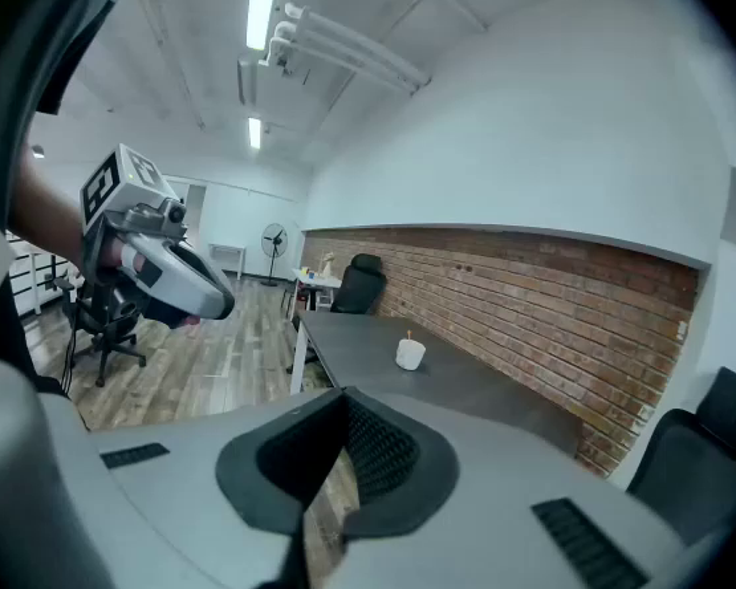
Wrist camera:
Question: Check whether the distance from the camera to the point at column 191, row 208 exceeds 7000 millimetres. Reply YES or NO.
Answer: NO

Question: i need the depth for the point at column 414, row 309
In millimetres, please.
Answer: 1382 millimetres

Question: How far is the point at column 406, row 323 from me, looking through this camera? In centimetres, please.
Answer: 130.1 centimetres

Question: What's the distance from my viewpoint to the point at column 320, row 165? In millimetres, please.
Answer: 3658 millimetres

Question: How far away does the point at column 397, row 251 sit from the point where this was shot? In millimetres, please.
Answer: 1594 millimetres

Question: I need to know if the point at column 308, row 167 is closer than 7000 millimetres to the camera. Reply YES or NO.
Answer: YES

